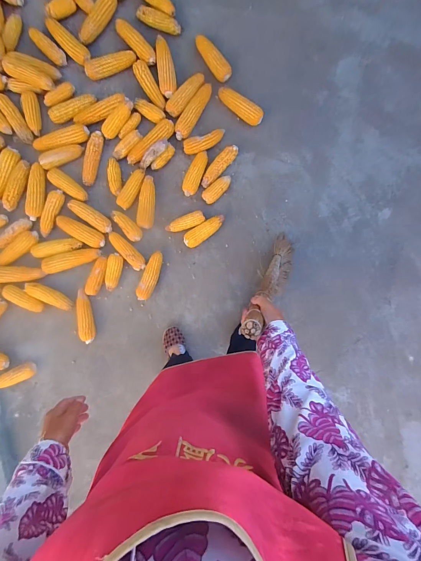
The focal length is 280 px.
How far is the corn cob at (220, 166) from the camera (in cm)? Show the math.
Edge pixels: (237, 146), (201, 185)
True size ≈ 20.4 cm
Size in the image = sqrt((237 - 201)^2 + (185 - 146)^2) = 53 px
Depth = focal length * true size / size in the image = 280 * 20.4 / 53 = 107.8 cm
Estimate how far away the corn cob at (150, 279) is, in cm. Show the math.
Edge pixels: (160, 251), (139, 300)
True size ≈ 20.9 cm
Size in the image = sqrt((160 - 139)^2 + (300 - 251)^2) = 53 px
Depth = focal length * true size / size in the image = 280 * 20.9 / 53 = 110.4 cm
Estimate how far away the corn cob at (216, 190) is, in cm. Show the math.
Edge pixels: (203, 200), (231, 178)
True size ≈ 13.7 cm
Size in the image = sqrt((231 - 203)^2 + (200 - 178)^2) = 36 px
Depth = focal length * true size / size in the image = 280 * 13.7 / 36 = 106.6 cm
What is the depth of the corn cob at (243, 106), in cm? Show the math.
Edge pixels: (218, 90), (261, 121)
True size ≈ 20.3 cm
Size in the image = sqrt((261 - 218)^2 + (121 - 90)^2) = 53 px
Depth = focal length * true size / size in the image = 280 * 20.3 / 53 = 107.2 cm
